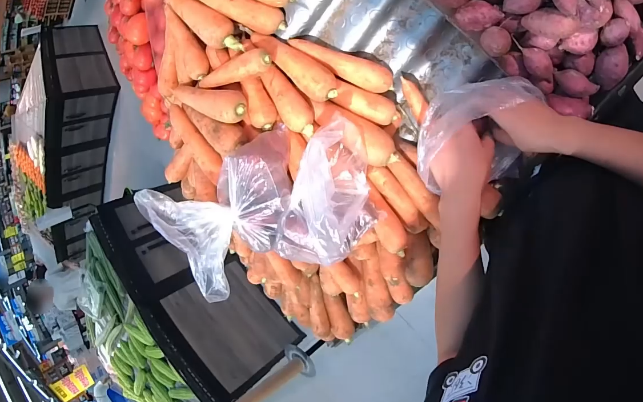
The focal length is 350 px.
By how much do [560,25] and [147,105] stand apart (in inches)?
39.18

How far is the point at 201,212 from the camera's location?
523 millimetres

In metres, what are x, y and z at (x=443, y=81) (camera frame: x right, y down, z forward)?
(0.193, -0.198, 0.526)

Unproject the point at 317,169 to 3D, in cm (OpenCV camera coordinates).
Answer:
(-0.5, -3.7, 42.6)

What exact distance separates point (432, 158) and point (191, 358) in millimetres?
1834

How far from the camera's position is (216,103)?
502 mm

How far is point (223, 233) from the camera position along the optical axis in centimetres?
52.0

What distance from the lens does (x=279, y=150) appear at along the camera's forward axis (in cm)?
51.6

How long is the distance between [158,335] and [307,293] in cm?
148.7

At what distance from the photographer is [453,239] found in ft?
1.459

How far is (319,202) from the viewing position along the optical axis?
416 millimetres

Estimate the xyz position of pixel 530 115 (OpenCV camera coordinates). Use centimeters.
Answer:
(26.2, -11.2, 38.1)

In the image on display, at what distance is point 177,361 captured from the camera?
1.720 metres

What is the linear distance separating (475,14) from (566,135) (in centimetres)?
21.1

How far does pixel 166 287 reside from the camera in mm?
1972

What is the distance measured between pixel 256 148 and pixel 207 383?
1.729 meters

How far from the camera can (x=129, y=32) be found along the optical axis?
61.1 centimetres
